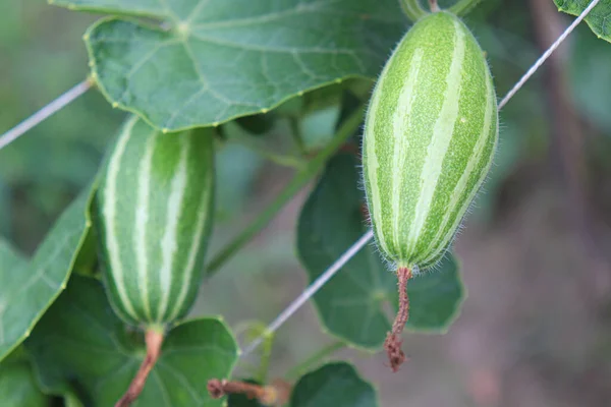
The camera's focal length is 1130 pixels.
Q: How much jaw opening does the hanging green gourd near (x=427, y=148) require?
A: My estimate is 31mm.
Q: What's the distance to the thin vine stem near (x=287, y=192) from the camera position?
A: That's 379mm.
Q: Check which is bigger: the brown dried stem tip near (x=398, y=323) or the hanging green gourd near (x=427, y=148).
A: The hanging green gourd is the larger one.
Q: Give your best guess for how wide the thin vine stem near (x=287, y=192) is.
A: 3mm or so.
Q: How far is the hanging green gourd near (x=427, y=148) away from the thin vine stem near (x=287, y=192)?
A: Approximately 115mm.
Q: Width of the green leaf near (x=367, y=268) greater than 80mm?
A: nope
